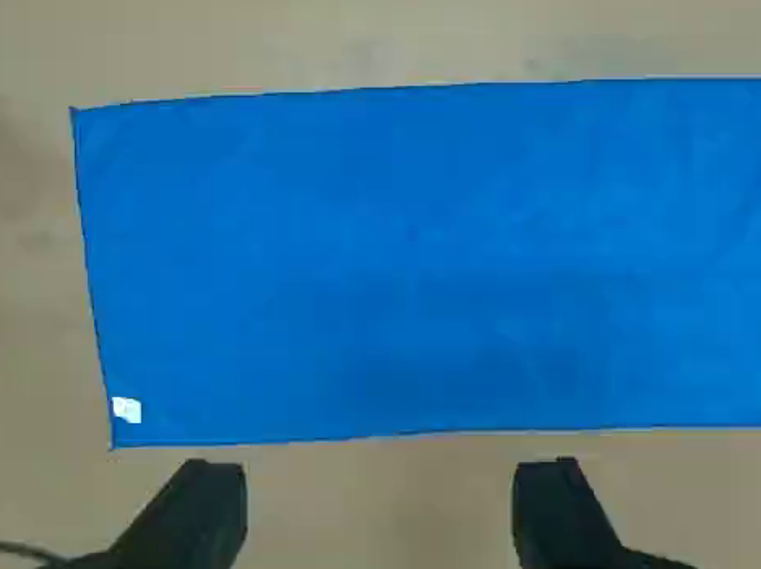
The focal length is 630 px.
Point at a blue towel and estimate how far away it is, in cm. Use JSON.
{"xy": [586, 255], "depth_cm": 61.0}
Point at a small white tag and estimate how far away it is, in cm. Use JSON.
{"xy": [124, 406], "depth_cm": 63.7}
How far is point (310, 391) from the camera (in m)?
0.63
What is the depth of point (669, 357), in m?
0.63
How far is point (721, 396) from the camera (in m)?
0.64
